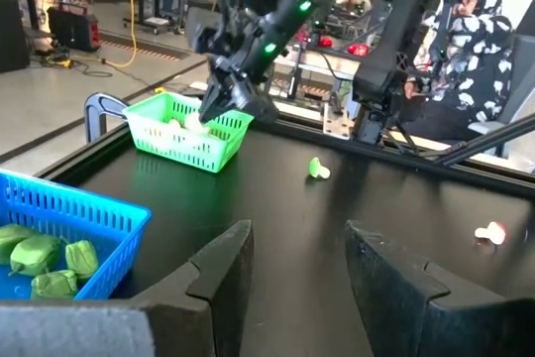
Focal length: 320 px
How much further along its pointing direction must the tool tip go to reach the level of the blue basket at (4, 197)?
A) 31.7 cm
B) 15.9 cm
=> B
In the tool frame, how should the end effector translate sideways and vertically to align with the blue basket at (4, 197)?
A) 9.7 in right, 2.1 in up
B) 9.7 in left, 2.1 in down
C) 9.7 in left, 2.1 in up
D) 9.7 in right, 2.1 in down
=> B
